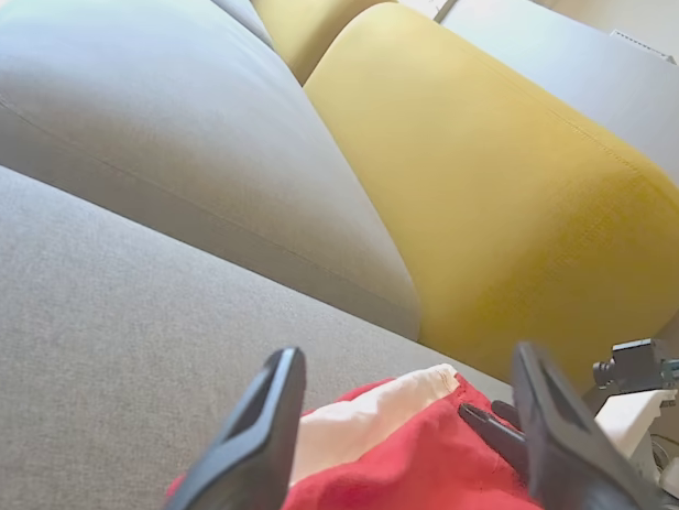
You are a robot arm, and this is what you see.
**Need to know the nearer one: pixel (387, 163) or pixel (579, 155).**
Pixel (579, 155).

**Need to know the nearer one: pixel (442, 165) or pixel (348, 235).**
Pixel (348, 235).

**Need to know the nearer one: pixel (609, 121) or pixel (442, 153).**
Pixel (442, 153).

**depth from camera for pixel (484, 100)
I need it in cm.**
93.0cm.

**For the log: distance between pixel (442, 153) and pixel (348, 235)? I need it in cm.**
32.5cm.

